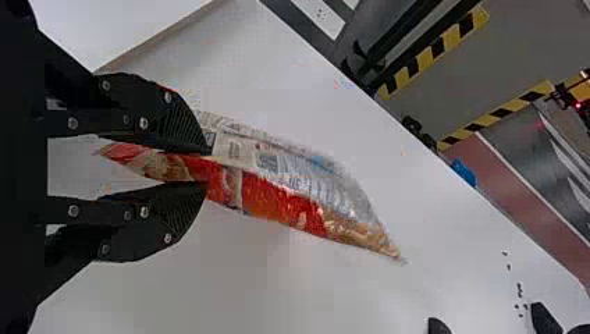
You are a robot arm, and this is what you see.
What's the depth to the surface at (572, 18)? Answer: 158.2 centimeters
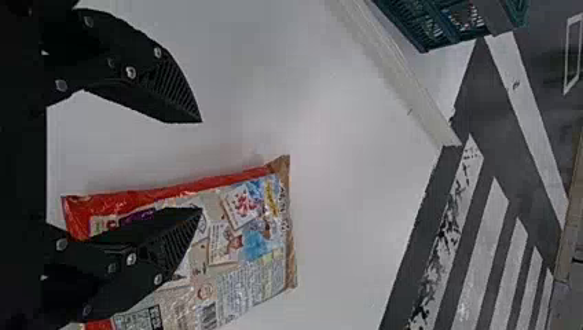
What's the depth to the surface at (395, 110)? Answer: 53.7 centimeters
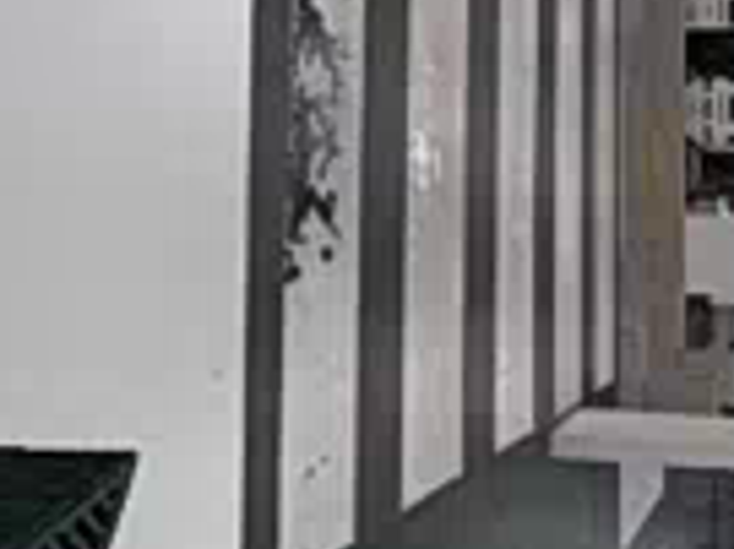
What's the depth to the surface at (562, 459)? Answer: 509.9 centimeters
